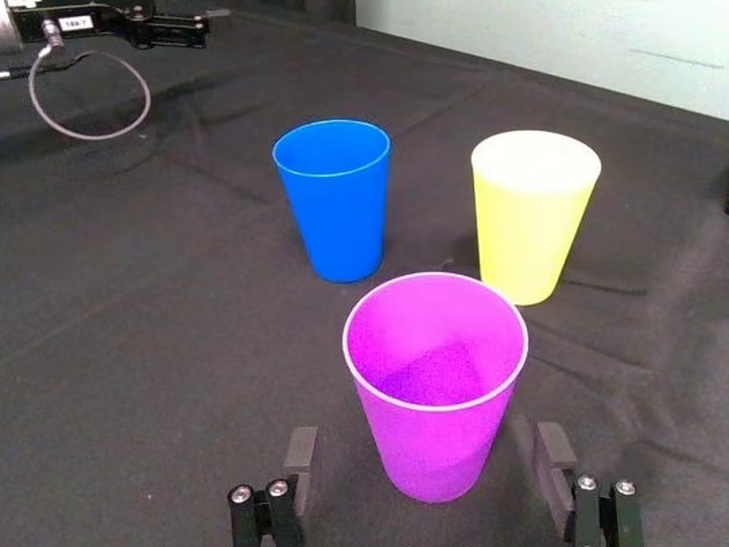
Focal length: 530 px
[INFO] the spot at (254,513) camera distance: 14.8 centimetres
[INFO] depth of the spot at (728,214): 35.0 centimetres
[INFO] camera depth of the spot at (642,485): 21.7 centimetres
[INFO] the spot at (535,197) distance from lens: 24.1 centimetres
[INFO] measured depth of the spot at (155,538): 22.0 centimetres
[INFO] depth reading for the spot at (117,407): 27.1 centimetres
